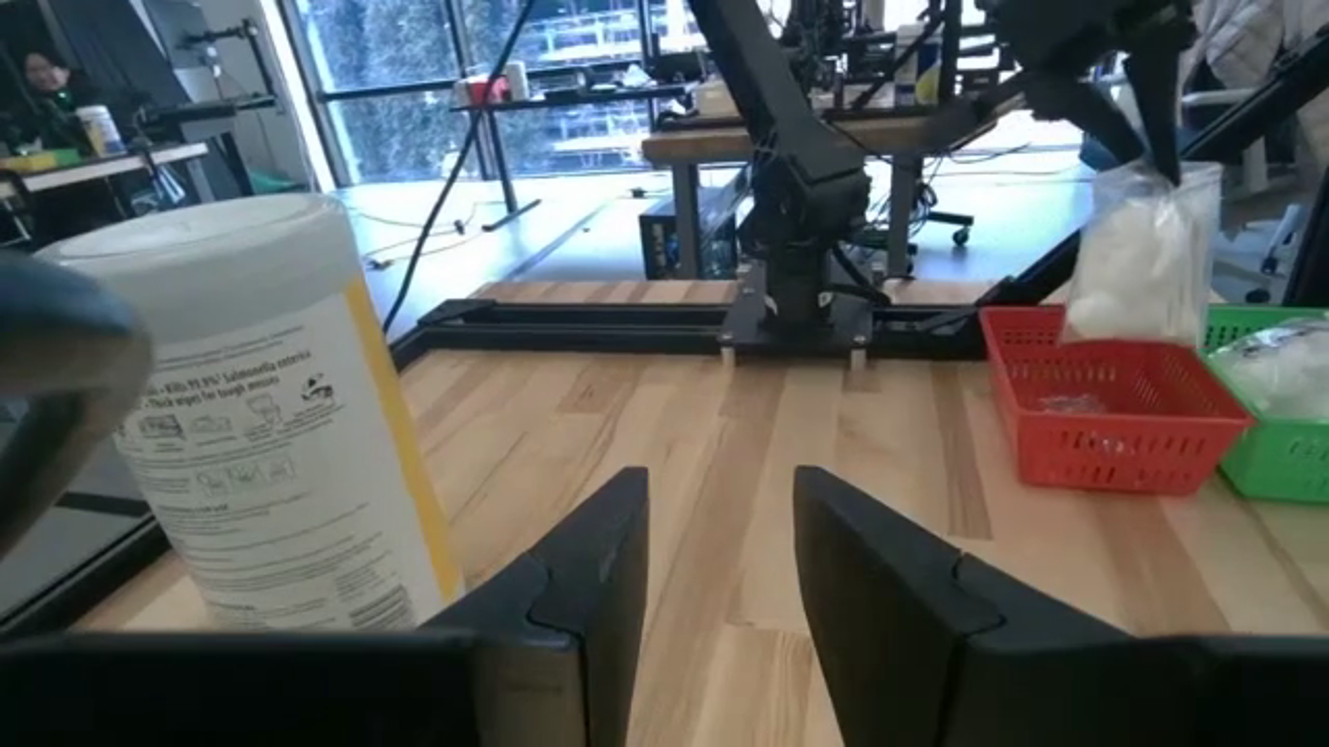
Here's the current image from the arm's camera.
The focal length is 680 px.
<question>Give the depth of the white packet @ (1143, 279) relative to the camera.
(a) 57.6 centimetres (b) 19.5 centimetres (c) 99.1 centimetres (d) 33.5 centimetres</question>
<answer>d</answer>
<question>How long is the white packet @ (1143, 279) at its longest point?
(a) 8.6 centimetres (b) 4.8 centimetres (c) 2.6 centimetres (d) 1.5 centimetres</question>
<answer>a</answer>
